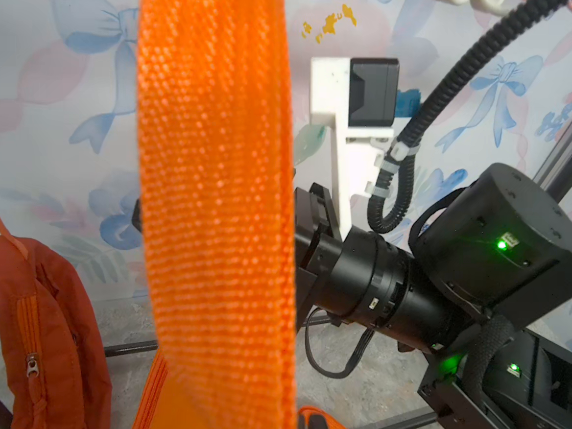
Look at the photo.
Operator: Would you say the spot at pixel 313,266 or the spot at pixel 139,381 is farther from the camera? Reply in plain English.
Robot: Checking the spot at pixel 313,266 against the spot at pixel 139,381, the farther from the camera turns out to be the spot at pixel 139,381.
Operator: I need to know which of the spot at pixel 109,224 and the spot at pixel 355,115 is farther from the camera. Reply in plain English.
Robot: Of the spot at pixel 109,224 and the spot at pixel 355,115, the one with the larger depth is the spot at pixel 109,224.
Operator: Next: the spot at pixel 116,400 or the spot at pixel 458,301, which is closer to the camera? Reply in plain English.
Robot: Between the spot at pixel 116,400 and the spot at pixel 458,301, the one closer to the camera is the spot at pixel 458,301.
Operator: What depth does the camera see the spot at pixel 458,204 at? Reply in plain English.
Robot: The depth of the spot at pixel 458,204 is 0.173 m.
